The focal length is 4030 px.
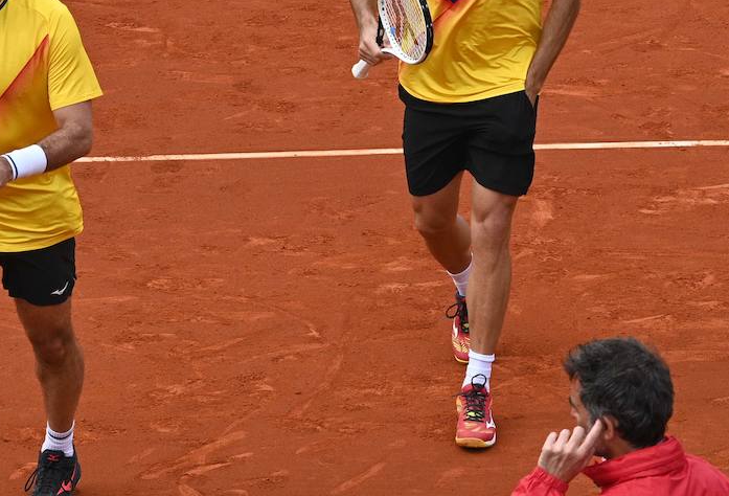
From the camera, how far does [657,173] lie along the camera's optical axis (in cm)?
2055

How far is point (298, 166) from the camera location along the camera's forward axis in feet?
68.5

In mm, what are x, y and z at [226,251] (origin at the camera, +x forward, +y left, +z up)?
(19211, 658, -18)

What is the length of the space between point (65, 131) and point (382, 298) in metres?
4.97

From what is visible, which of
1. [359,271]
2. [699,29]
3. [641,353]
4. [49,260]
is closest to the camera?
[641,353]

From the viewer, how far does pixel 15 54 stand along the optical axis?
13.7 meters

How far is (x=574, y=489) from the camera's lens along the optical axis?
15.3 metres

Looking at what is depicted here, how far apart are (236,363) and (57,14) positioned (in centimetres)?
367

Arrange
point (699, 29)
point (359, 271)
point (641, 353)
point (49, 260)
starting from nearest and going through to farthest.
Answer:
point (641, 353) → point (49, 260) → point (359, 271) → point (699, 29)

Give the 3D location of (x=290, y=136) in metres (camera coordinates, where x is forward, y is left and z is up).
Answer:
(21.54, 0.40, 0.60)

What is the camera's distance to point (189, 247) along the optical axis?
1931cm

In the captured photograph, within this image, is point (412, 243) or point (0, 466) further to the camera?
point (412, 243)

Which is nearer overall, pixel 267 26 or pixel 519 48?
pixel 519 48

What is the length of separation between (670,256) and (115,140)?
12.7 ft

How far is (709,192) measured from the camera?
791 inches

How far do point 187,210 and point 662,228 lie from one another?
240cm

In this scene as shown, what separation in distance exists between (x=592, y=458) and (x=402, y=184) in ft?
37.5

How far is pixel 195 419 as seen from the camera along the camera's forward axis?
16470mm

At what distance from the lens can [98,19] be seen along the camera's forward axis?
2438 cm

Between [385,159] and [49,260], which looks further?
[385,159]

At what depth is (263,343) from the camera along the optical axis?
1760cm

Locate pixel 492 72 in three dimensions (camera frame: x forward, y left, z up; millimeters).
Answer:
(15730, -498, 684)

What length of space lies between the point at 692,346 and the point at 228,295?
229 cm
